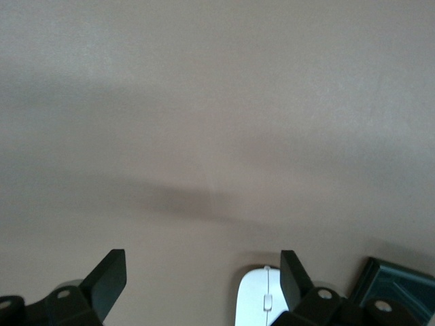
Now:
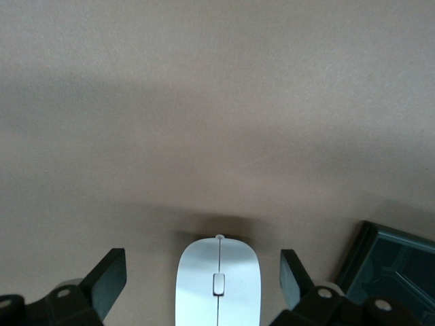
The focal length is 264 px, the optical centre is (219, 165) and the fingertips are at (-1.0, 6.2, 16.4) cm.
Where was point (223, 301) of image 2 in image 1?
[271, 314]
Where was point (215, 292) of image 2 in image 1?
[265, 308]
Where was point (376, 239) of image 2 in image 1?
[379, 270]
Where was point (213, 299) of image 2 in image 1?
[263, 313]
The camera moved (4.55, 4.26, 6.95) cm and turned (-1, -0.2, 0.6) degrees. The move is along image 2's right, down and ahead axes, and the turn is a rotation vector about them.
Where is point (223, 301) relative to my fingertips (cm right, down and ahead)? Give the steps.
In image 1: (271, 314)
Lens distortion: small
With the camera's turn undone = (271, 314) rotated by (1, 0.2, -0.6) degrees = (273, 308)
Shift in x = 273 - 223 = 50 px
Pixels from centre = 273 - 219 = 54 px
Depth = (focal length * move right - pixels from centre * move ahead) / shift = (264 * 4.55 - 54 * 6.95) / 50 = (1201.2 - 375.3) / 50 = 825.9 / 50 = 16.5 cm
Right of the camera = (x - centre x) * depth / focal length = (223 - 219) * 16.5 / 264 = 0.2 cm
Down from the camera = (y - centre y) * depth / focal length = (301 - 165) * 16.5 / 264 = 8.5 cm
Offset = (right, down, depth) - fingertips = (0.2, 8.5, 16.5) - (-1.0, 6.2, 16.4) = (1.2, 2.3, 0.1) cm
Is that point where the fingertips would close? no
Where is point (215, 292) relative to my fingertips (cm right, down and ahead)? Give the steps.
In image 1: (265, 308)
Lens distortion: small
With the camera's turn undone = (265, 308) rotated by (1, 0.2, -0.6) degrees = (267, 302)
Shift in x = 267 - 215 = 52 px
Pixels from centre = 267 - 219 = 48 px
Depth = (focal length * move right - pixels from centre * move ahead) / shift = (264 * 4.55 - 48 * 6.95) / 52 = (1201.2 - 333.6) / 52 = 867.6 / 52 = 16.7 cm
Right of the camera = (x - centre x) * depth / focal length = (215 - 219) * 16.7 / 264 = -0.3 cm
Down from the camera = (y - centre y) * depth / focal length = (292 - 165) * 16.7 / 264 = 8.0 cm
Offset = (right, down, depth) - fingertips = (-0.3, 8.0, 16.7) - (-1.0, 6.2, 16.4) = (0.7, 1.8, 0.3) cm
Is that point where the fingertips would close? no
